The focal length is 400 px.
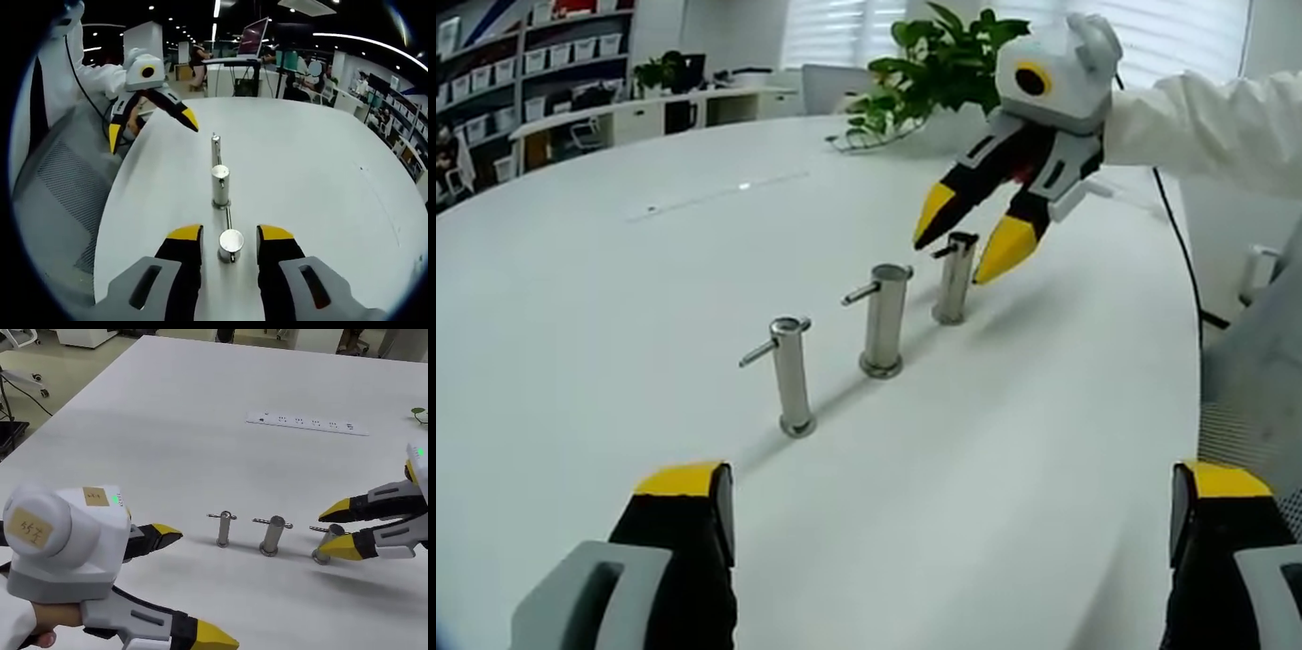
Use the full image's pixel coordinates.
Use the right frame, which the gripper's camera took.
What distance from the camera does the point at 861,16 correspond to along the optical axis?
2649mm

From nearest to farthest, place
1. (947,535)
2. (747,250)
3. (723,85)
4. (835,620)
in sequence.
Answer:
(835,620) → (947,535) → (747,250) → (723,85)

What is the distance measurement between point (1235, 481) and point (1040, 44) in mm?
249

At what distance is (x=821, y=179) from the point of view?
1.850ft

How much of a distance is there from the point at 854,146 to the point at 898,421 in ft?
2.363

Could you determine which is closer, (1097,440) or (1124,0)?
(1097,440)

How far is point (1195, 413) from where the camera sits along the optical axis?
208 millimetres

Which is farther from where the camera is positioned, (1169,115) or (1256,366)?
(1169,115)

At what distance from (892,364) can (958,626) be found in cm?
15.3

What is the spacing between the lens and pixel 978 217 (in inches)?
19.07

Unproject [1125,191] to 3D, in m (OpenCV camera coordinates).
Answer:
(0.628, -0.331, 0.802)

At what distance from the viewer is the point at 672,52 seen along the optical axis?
2.867 metres

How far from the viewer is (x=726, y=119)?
3019mm

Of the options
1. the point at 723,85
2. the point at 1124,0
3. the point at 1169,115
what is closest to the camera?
the point at 1169,115

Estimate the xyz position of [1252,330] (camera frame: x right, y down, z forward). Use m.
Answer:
(0.307, 0.012, 0.214)

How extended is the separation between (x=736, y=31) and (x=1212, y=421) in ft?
18.171

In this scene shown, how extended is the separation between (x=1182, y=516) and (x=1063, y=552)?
0.092 meters

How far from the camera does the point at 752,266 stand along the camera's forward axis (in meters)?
0.336

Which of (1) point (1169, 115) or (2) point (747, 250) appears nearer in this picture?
(1) point (1169, 115)

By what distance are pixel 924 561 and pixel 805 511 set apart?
2.18 inches

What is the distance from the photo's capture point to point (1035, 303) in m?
0.319

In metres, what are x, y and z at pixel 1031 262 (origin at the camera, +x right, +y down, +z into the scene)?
(0.167, -0.064, 0.385)

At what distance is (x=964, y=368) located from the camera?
0.249 meters
